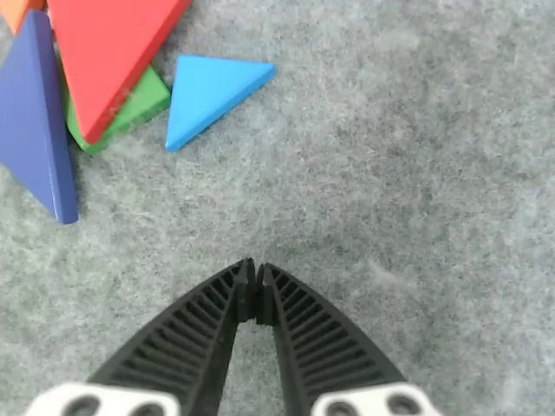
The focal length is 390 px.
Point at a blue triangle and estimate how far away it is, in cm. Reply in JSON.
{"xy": [209, 91], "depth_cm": 13.6}
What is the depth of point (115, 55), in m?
0.128
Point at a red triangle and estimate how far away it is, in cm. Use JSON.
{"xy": [108, 48], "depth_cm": 12.9}
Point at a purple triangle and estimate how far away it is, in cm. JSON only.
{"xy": [35, 121], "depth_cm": 12.9}
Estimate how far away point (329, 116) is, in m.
0.150
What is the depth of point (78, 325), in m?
0.137
